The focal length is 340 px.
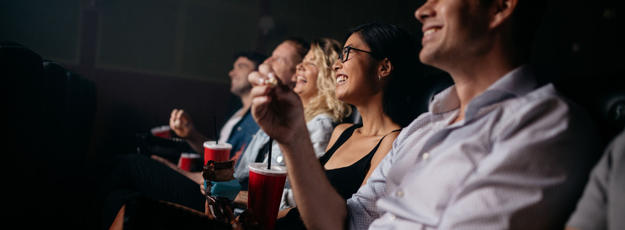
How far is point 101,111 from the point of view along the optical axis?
3.28 m

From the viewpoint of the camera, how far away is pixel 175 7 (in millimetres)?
3582

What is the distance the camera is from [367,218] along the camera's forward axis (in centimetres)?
96

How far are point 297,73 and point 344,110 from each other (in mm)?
438

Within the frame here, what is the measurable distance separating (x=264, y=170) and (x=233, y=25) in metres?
3.10

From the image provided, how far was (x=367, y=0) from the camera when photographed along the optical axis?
222cm

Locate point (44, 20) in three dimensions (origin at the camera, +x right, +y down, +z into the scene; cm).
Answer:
(-239, -84, 307)

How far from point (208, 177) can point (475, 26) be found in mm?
823

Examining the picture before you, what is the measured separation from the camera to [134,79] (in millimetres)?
3412

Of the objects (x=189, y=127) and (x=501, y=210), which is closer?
(x=501, y=210)

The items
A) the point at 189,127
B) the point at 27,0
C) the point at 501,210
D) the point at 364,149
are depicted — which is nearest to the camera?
the point at 501,210

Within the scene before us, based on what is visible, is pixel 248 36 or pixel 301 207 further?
pixel 248 36

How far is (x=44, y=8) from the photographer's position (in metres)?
3.08

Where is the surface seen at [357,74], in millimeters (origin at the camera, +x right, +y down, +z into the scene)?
(179, -159, 1368)

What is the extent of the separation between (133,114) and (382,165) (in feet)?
10.1

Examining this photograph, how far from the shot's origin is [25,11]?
2.95m

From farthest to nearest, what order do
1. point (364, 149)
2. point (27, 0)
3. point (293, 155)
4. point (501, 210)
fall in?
1. point (27, 0)
2. point (364, 149)
3. point (293, 155)
4. point (501, 210)

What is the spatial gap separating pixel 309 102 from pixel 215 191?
1.12 meters

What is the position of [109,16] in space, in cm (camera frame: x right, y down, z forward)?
(-196, -95, 332)

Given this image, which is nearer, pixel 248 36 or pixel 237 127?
pixel 237 127

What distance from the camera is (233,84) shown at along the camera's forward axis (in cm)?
312

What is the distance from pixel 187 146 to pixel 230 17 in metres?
1.95

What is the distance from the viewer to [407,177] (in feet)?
2.61
